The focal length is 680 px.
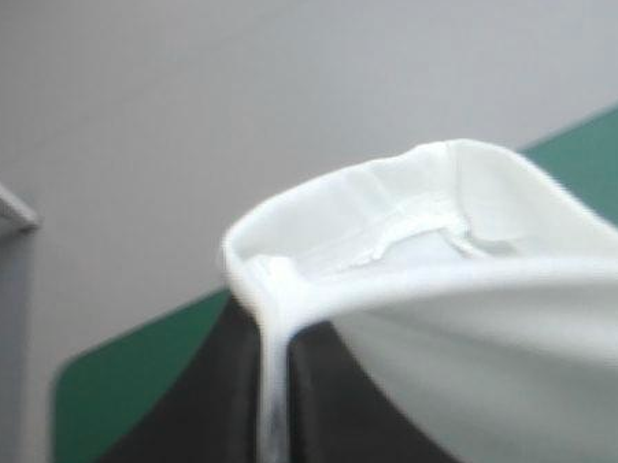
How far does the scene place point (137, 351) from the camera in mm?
690

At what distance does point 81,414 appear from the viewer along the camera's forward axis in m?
0.680

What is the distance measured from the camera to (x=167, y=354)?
2.202 feet

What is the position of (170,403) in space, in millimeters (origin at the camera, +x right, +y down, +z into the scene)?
(-16, 20, 82)

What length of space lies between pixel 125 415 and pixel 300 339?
1.982ft

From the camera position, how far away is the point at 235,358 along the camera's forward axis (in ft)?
0.306

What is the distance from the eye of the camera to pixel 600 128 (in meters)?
0.599

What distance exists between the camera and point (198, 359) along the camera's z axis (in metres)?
0.091

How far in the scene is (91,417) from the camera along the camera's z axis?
673mm

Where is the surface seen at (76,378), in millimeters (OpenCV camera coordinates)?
(-239, 150, 705)

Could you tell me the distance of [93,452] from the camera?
2.128ft

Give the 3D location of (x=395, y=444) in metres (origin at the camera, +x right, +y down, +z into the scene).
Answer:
(0.009, 0.022, 0.075)

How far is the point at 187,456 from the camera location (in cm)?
7.1
